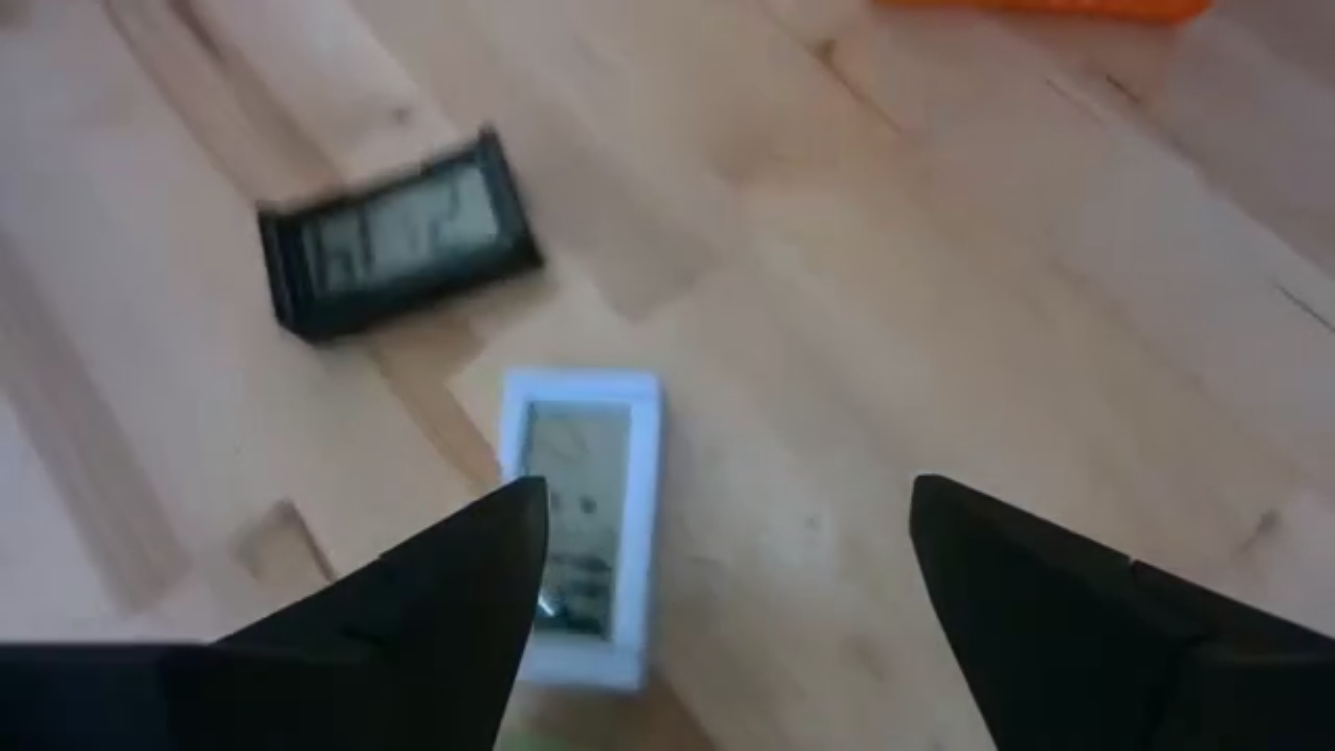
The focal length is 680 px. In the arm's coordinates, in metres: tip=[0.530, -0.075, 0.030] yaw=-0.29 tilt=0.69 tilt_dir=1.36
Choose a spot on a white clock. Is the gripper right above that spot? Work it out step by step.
White clock: pixel (580, 416)
Where the gripper would land: (733, 529)
Error right in the picture ~ -0.032 m
Error up in the picture ~ 0.022 m
Picture right, in the arm's axes = (cos(yaw), sin(yaw)) = (cos(-0.29), sin(-0.29)) = (0.958, -0.286)
Picture up, in the arm's axes = (-sin(yaw), cos(yaw)) = (0.286, 0.958)
Move = error right * picture right + error up * picture up = -0.032 * (0.958, -0.286) + 0.022 * (0.286, 0.958) = (-0.024, 0.030) m
Target = tip + move = (0.530, -0.075) + (-0.024, 0.030) = (0.506, -0.045) m
Distance to move = sqrt((-0.024)**2 + 0.030**2) = 0.038 m
Lined up (within 0.02 m)? 0.038 >= 0.02, so no
